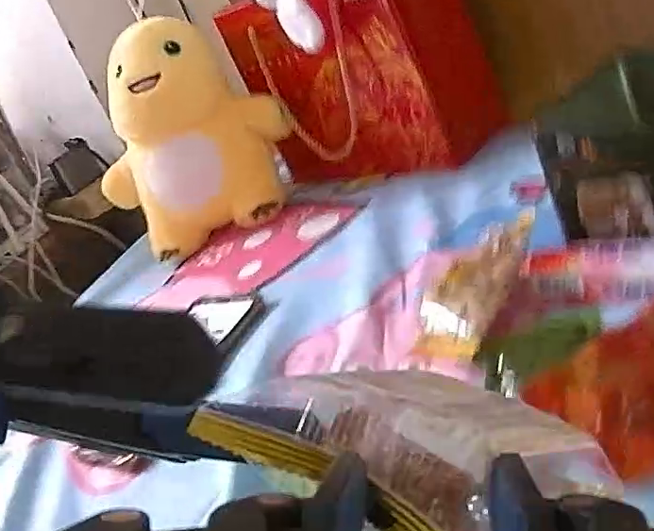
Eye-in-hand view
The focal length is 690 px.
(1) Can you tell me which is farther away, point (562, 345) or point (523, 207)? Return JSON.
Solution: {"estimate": "point (523, 207)"}
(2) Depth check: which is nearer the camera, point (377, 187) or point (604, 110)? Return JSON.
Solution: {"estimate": "point (604, 110)"}
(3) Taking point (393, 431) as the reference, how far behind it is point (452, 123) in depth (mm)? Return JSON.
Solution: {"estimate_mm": 415}
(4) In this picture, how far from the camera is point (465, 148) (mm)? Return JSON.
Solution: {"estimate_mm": 569}
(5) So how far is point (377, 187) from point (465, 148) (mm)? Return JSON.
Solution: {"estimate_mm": 82}
